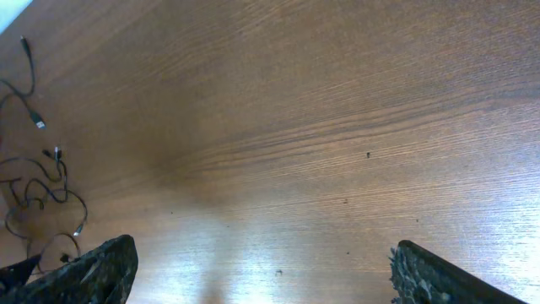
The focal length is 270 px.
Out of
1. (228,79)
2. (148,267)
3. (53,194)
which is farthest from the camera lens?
(53,194)

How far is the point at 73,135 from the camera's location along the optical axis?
0.580 m

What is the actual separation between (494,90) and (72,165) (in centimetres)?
74.9

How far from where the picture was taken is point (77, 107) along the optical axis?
1.819 ft

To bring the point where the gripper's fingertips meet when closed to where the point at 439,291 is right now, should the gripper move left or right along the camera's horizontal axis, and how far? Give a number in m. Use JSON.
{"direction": "right", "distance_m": 0.045}

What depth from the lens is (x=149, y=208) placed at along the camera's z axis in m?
0.526

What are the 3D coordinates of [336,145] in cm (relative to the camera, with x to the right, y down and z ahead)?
(8.7, -0.7, 34.7)

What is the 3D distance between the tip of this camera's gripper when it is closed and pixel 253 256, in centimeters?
37.5

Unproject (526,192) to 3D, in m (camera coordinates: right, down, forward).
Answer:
(0.262, 0.041, 0.275)

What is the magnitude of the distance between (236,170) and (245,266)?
16.8 centimetres

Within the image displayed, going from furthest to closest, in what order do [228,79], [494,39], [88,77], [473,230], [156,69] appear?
[88,77]
[156,69]
[228,79]
[473,230]
[494,39]

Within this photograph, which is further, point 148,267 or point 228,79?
point 148,267

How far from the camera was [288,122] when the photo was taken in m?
0.367

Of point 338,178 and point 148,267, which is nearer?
point 338,178

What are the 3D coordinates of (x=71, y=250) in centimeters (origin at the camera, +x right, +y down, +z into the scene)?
(-50.1, 25.2, 69.2)

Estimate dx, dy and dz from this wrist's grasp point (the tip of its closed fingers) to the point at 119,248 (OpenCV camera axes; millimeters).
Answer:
(-46, -5, -11)

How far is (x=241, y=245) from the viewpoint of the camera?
1.471 feet

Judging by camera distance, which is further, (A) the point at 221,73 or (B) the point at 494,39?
(A) the point at 221,73

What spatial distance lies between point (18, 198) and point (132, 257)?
0.923m

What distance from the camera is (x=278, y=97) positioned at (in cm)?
36.5

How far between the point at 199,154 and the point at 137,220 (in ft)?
0.752

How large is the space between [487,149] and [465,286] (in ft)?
0.935

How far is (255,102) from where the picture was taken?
1.251 ft

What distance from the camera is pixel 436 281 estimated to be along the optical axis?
2.82 inches

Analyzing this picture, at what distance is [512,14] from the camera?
0.251m

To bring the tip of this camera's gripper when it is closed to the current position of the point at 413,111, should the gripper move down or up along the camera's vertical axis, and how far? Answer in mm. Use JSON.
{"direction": "up", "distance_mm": 79}

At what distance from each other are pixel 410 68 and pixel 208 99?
271mm
